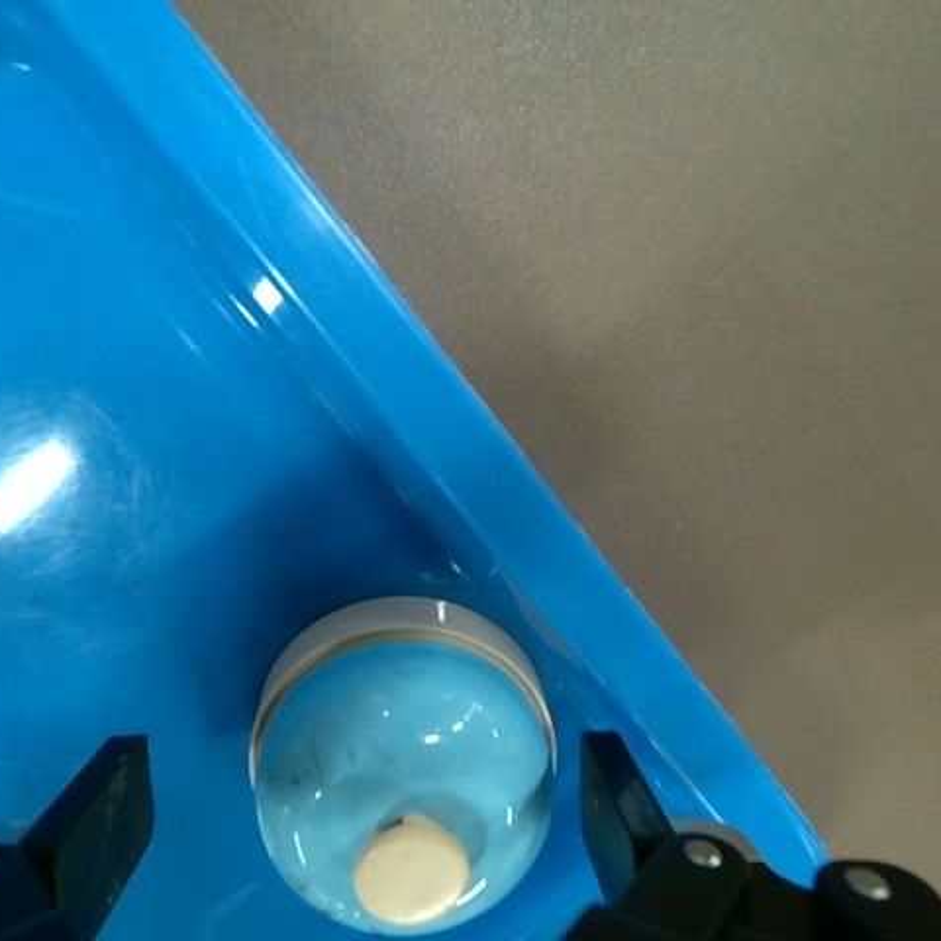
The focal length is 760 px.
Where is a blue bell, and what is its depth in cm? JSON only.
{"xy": [402, 765], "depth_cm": 13.0}
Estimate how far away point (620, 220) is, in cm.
14.4
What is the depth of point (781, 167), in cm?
14.2
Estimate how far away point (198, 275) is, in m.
0.141
